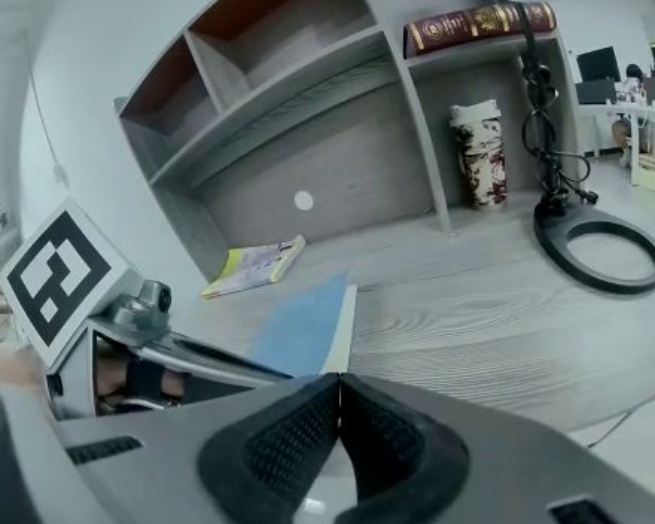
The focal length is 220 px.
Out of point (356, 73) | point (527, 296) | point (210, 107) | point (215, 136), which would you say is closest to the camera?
point (527, 296)

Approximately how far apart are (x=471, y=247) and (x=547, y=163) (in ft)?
0.55

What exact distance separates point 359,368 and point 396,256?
0.672 feet

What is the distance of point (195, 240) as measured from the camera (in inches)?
23.16

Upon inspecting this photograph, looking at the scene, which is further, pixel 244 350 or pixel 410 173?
pixel 410 173

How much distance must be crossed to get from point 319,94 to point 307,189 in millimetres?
215

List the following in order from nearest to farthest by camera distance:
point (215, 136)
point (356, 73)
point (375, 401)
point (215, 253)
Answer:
point (375, 401)
point (356, 73)
point (215, 136)
point (215, 253)

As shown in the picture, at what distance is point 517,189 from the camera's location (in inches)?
14.51

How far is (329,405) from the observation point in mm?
93

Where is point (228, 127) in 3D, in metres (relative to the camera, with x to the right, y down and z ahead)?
(-0.206, -0.275, 0.406)

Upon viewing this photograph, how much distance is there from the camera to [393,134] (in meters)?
0.41

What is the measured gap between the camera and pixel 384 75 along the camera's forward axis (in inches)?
13.34

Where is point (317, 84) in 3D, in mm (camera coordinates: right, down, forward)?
(-24, -347, 373)

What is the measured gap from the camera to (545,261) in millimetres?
194

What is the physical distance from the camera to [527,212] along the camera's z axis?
0.29m

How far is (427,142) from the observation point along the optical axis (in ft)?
0.95

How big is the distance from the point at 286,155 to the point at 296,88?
159 mm

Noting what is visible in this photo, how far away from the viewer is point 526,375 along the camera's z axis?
11.9cm

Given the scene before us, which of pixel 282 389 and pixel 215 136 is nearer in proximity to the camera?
pixel 282 389

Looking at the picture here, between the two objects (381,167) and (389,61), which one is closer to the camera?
(389,61)

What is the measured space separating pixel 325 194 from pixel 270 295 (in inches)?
10.54

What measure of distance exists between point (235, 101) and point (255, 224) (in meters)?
0.32

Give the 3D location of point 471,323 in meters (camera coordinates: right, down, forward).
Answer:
(0.136, 0.059, 0.185)
